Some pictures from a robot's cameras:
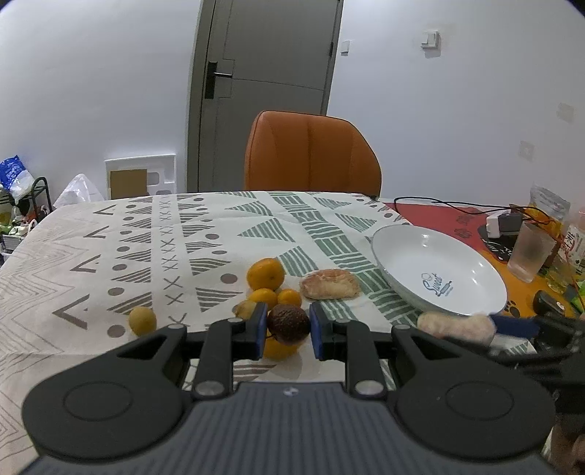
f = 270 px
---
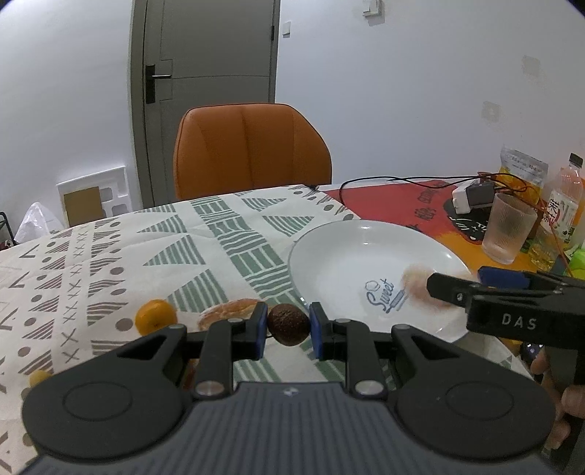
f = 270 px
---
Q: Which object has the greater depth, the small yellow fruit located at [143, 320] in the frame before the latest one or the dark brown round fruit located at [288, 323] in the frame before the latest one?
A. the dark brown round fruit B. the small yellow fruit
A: B
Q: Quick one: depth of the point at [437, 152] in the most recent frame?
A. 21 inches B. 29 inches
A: B
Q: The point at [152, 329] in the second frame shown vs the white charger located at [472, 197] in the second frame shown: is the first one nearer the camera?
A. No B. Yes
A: B
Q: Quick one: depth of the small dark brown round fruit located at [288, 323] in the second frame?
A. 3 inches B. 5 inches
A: B
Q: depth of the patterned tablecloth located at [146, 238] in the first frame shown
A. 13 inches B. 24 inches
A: A
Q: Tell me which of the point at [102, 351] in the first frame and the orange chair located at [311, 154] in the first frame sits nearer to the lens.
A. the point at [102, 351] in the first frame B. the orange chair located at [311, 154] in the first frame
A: A
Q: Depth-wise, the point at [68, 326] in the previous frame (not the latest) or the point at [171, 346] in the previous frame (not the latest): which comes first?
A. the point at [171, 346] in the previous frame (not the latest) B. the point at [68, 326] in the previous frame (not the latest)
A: A
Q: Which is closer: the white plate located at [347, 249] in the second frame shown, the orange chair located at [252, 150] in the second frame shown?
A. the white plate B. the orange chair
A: A
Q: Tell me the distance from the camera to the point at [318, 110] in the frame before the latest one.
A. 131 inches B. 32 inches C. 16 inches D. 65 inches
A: D
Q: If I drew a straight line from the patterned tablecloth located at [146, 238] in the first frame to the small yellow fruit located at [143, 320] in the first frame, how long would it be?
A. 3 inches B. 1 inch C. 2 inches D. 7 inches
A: D
